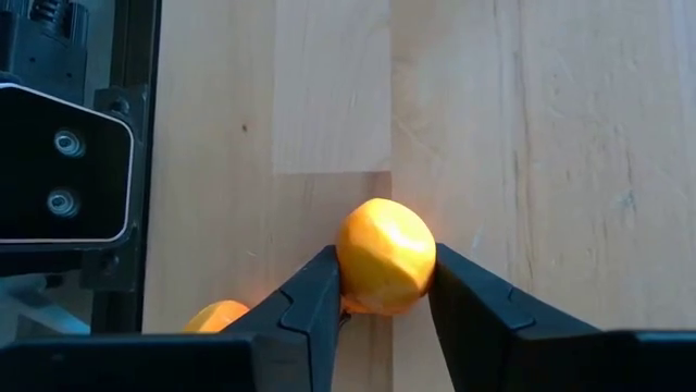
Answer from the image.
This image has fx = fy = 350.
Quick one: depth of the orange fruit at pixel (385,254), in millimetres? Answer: Roughly 88 millimetres.
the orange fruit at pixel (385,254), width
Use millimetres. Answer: Something like 26 millimetres.
